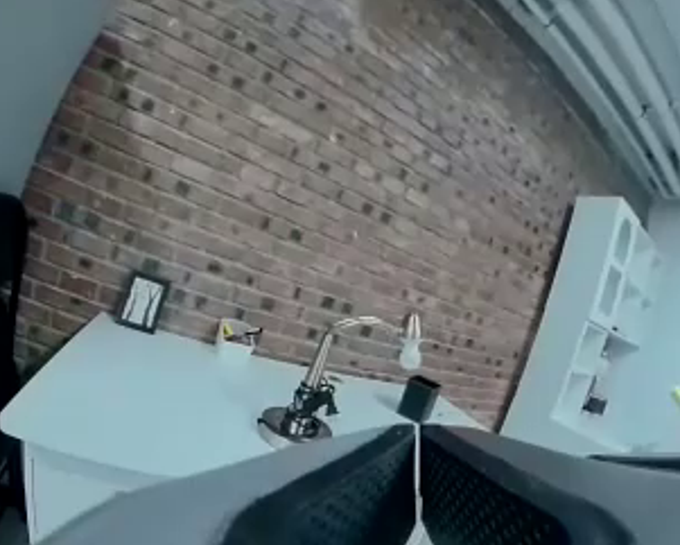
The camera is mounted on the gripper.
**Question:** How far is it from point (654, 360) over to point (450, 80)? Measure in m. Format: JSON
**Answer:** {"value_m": 2.3}

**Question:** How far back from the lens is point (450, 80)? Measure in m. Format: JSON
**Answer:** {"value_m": 1.2}

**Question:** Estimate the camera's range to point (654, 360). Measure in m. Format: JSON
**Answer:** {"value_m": 1.7}

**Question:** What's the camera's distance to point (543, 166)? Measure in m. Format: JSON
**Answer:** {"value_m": 1.5}

